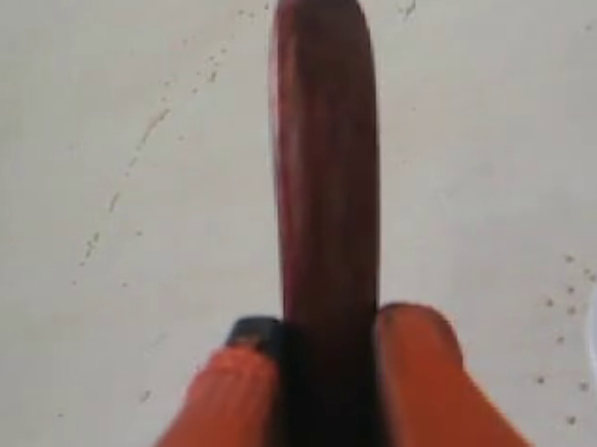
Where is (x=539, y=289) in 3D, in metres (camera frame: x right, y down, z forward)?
(0.057, 0.016, 0.223)

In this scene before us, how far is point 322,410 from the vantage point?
0.109m

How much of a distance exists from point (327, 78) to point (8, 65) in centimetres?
43.5

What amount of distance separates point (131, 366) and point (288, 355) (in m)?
0.212

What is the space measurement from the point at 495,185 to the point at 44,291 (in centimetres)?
19.7

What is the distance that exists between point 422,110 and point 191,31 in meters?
0.146

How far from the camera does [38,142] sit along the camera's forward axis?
0.430m

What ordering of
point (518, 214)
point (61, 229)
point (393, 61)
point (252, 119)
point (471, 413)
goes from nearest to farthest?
1. point (471, 413)
2. point (518, 214)
3. point (393, 61)
4. point (252, 119)
5. point (61, 229)

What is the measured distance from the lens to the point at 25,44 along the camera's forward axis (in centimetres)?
49.5

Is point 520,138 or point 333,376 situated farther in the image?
point 520,138

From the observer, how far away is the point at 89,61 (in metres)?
0.435

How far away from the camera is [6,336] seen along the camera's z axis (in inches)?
14.54

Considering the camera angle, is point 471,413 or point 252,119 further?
point 252,119

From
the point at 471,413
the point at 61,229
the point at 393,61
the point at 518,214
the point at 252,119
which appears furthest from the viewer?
the point at 61,229

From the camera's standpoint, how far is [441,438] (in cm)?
8.6

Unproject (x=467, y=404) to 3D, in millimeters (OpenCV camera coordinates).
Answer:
(16, 18, 92)

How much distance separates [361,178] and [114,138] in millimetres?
300

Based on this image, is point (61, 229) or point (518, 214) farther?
point (61, 229)

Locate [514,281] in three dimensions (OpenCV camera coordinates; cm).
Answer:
(5.3, 1.4, 22.8)

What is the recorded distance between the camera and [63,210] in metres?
0.387

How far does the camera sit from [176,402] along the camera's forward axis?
0.288m

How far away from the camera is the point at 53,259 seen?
1.227 feet

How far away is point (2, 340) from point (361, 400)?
28.8 centimetres
